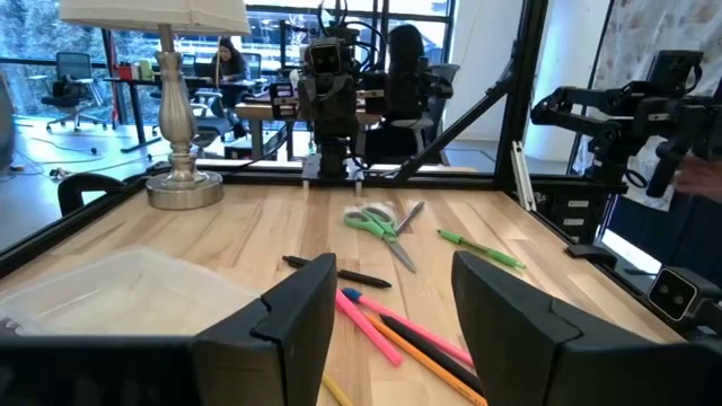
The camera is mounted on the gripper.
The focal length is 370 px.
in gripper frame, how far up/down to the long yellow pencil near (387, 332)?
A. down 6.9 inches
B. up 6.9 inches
A
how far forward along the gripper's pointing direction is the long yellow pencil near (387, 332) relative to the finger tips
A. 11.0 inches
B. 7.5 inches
B
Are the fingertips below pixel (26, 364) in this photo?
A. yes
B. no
B
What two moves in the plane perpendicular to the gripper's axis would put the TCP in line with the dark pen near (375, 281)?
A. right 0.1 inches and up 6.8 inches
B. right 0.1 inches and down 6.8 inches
B
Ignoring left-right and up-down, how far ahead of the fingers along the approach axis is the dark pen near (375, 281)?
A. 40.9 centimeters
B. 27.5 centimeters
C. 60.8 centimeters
B
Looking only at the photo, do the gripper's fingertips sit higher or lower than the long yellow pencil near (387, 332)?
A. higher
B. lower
A
